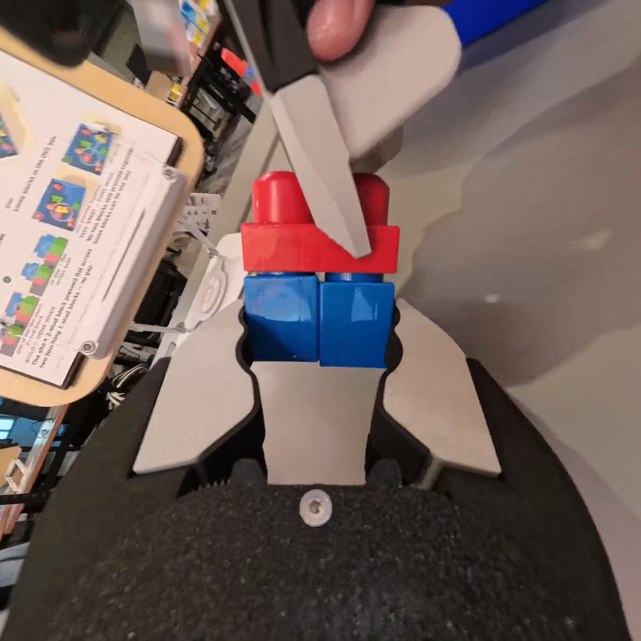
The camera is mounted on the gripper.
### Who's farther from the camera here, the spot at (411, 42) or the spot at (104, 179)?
The spot at (104, 179).

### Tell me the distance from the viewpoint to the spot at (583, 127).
Approx. 14.7 cm.

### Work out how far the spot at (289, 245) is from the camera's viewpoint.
Approx. 10.9 cm.

